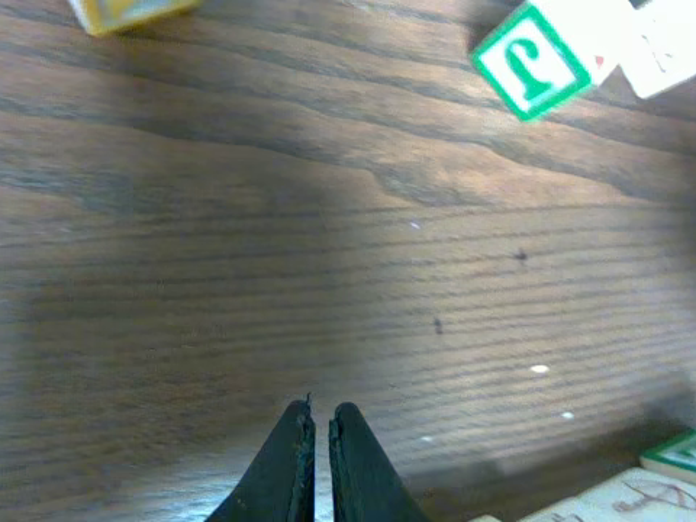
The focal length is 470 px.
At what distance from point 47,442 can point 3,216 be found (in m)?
0.052

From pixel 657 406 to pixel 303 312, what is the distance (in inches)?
5.13

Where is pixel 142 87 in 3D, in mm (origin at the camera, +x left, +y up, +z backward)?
(53, 45, -118)

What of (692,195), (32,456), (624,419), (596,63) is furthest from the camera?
(692,195)

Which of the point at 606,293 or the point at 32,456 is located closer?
the point at 32,456

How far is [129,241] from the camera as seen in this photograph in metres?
0.112

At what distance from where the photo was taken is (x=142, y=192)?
11.5 cm

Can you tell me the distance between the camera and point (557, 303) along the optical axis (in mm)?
157

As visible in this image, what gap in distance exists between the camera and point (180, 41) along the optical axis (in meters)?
0.123

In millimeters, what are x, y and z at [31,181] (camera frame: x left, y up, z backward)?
(74, 19, -106)

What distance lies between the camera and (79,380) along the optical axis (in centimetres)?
10.4

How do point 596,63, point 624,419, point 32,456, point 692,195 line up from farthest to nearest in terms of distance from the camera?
point 692,195 > point 624,419 > point 596,63 > point 32,456

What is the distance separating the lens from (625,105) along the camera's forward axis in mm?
180

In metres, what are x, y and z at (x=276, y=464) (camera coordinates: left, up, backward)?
(0.010, -0.029, -0.067)

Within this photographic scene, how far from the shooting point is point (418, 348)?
0.447 feet

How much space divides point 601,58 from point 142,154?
127 mm

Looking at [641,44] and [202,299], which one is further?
[641,44]

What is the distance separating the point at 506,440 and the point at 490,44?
0.396ft

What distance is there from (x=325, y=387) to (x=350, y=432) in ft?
0.159

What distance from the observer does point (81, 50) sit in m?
0.114

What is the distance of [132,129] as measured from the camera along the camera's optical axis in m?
0.116

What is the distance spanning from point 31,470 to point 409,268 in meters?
0.106
